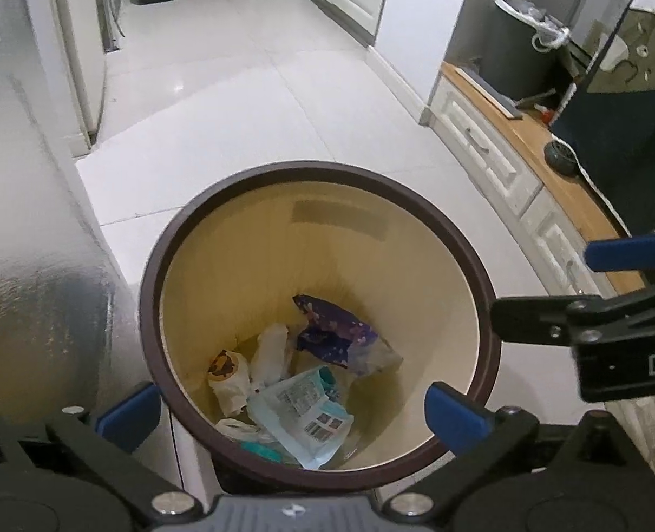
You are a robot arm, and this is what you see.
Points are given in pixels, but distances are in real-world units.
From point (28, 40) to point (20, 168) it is 5.8 inches.
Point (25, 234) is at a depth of 9.1 inches.
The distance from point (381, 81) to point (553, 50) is 28.1 inches.
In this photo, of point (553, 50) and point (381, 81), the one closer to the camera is point (553, 50).
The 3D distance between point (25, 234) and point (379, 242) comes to 11.8 inches.
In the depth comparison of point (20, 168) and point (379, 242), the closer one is point (20, 168).
